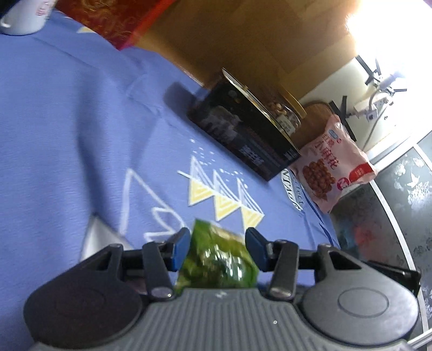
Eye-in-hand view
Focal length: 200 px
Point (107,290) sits 0.054 meters from the camera.
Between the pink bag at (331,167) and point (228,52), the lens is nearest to point (228,52).
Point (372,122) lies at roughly 0.483 meters from the camera.
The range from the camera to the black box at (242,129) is 0.311 meters.
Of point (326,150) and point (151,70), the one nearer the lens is point (151,70).
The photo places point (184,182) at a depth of 0.205 meters.
